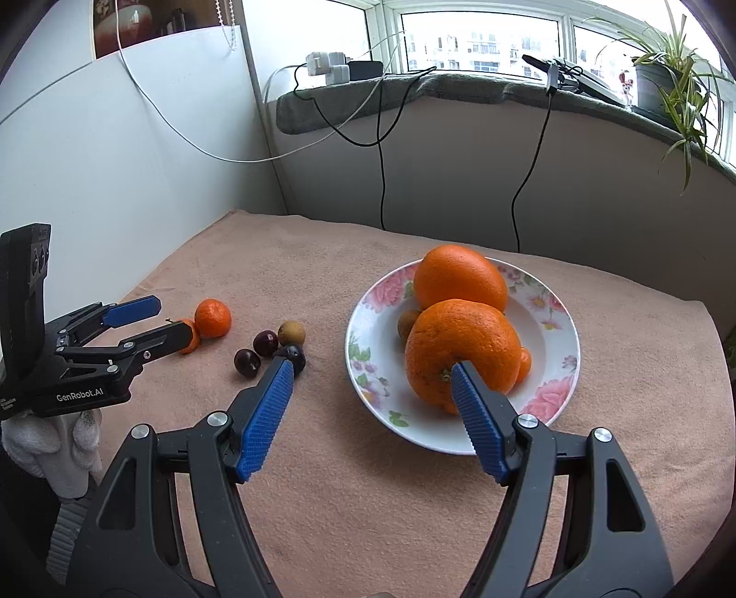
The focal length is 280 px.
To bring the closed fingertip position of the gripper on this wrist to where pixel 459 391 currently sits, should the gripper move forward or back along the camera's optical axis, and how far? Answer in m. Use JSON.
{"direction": "back", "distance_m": 0.027}

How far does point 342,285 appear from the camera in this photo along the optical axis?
0.298 metres

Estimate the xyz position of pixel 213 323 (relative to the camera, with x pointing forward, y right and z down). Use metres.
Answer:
(0.255, -0.158, 0.033)

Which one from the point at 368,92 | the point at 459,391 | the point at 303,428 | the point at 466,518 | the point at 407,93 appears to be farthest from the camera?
the point at 368,92

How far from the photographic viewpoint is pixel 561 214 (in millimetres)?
355

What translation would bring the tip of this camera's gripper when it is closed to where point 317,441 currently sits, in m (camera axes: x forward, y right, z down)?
(0.048, -0.038, 0.070)

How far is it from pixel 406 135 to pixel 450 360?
0.374 m

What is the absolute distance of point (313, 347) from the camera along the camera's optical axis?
0.244 meters

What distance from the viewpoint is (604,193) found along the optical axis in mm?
297

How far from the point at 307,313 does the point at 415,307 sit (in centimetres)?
10.6

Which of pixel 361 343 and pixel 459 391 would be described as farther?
pixel 361 343

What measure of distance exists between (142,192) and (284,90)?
36.3cm

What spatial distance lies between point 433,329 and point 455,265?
2.45 inches

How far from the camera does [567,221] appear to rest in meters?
0.356

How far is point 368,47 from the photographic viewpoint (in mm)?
823

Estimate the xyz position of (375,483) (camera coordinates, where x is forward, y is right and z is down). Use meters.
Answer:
(0.150, 0.004, 0.123)

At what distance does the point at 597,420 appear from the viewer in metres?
0.146

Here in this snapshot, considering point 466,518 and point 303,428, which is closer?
point 466,518

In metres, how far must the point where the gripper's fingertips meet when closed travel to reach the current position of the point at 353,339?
0.078

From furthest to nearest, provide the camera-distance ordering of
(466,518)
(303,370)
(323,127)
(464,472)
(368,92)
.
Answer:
(323,127) → (368,92) → (303,370) → (464,472) → (466,518)

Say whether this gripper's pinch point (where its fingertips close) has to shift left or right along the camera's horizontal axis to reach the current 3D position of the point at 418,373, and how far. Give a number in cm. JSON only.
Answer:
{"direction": "right", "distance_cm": 2.7}

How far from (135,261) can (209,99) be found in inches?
12.38

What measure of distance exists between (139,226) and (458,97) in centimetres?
52.2

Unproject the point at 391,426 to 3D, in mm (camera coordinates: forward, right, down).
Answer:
(152, 13, 79)

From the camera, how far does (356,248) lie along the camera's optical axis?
1.125 feet

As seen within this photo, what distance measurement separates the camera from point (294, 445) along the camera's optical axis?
175 mm

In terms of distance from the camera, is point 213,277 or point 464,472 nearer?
point 464,472
